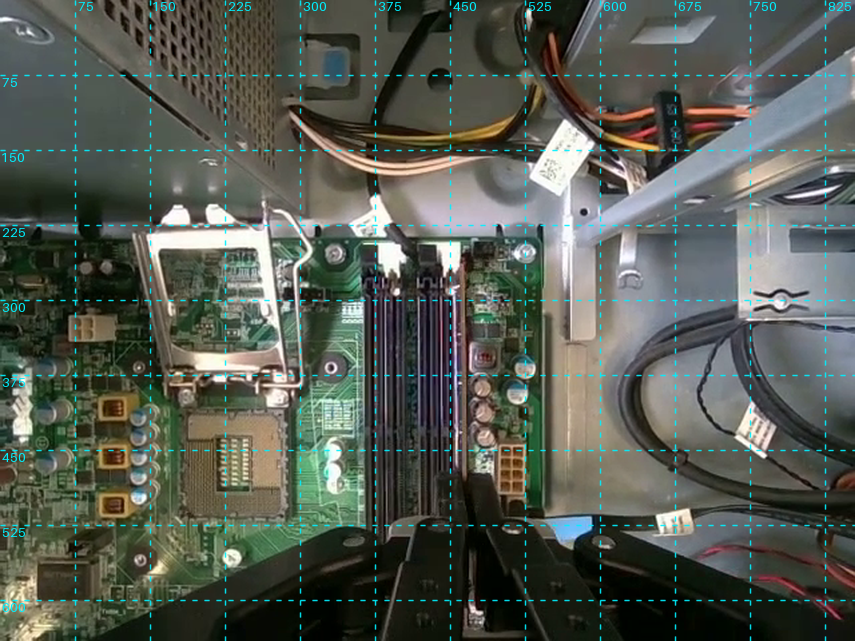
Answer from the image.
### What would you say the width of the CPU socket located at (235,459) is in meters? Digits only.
0.040

